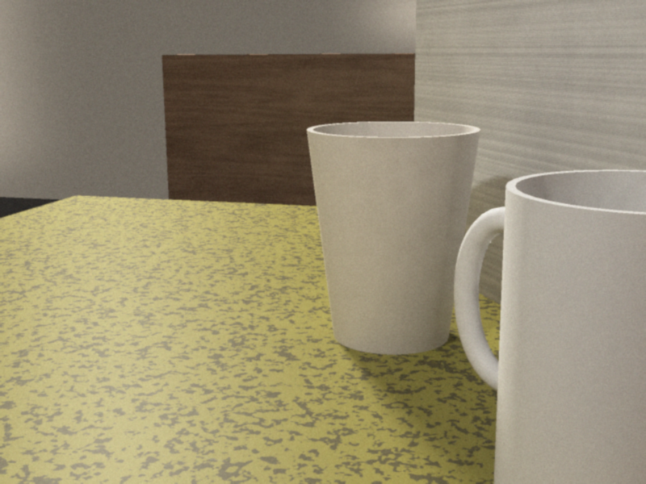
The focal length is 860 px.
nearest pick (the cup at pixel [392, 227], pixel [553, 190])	Pixel [553, 190].
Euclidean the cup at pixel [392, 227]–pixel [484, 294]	149 mm.
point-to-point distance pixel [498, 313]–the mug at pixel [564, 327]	255 mm.
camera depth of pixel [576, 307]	253 mm.
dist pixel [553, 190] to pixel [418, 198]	107 mm.
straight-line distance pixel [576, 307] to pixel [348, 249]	190 mm.
